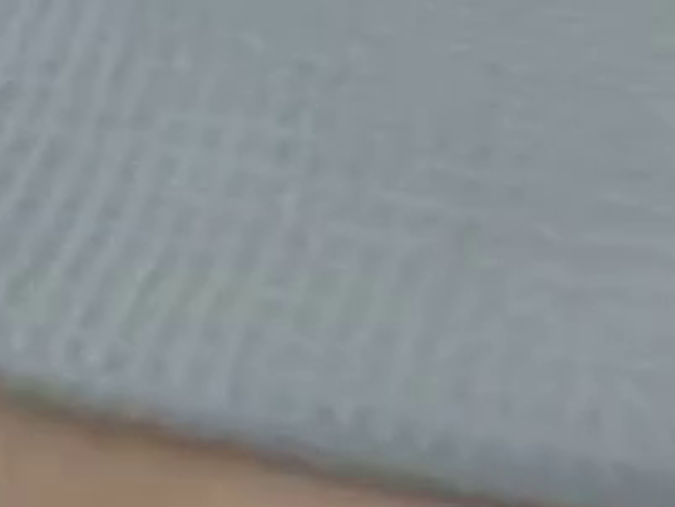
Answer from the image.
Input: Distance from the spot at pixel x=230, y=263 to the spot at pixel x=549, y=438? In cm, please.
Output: I'd say 6.8 centimeters.
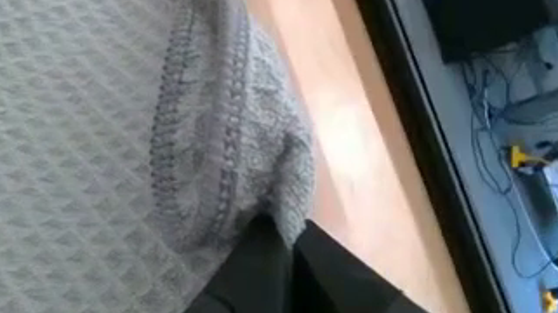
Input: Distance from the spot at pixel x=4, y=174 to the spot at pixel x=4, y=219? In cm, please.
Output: I'd say 1.4 centimeters.
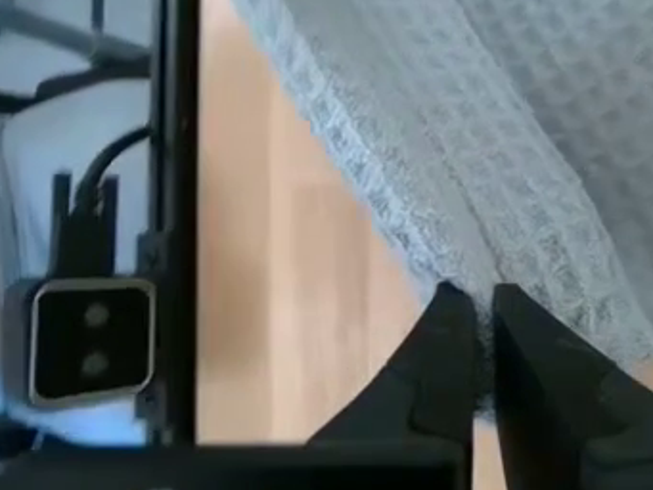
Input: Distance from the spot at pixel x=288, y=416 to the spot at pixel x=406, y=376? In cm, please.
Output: I'd say 17.0 centimeters.
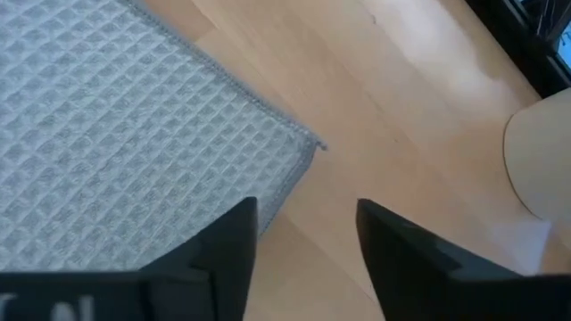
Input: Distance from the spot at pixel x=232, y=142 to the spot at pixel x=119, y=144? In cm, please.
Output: I'd say 5.0 centimeters.
